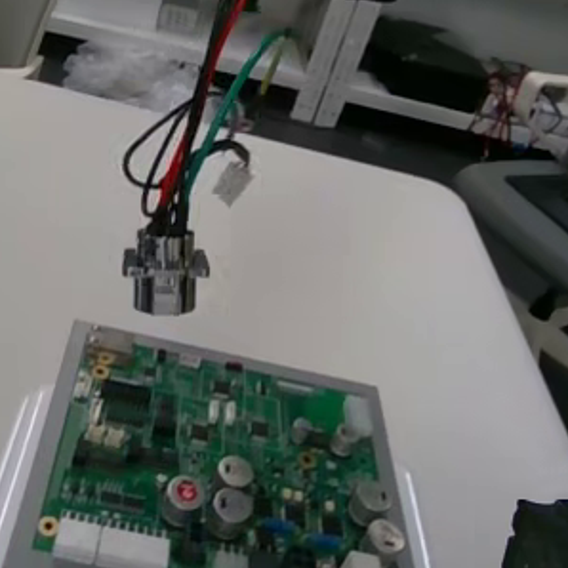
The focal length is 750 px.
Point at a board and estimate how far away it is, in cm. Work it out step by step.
Location: (233, 475)
Edge pixels: (59, 438), (390, 506)
Size in pixels = √((390 − 59)² + (506 − 438)²) = 338 px
Physical size ≈ 17.1 cm
Distance = focal length × physical size ÷ size in pixels = 750 × 17.1 ÷ 338 = 37.9 cm
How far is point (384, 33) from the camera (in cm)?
316.0
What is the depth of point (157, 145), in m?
0.994
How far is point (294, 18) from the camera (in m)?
3.483
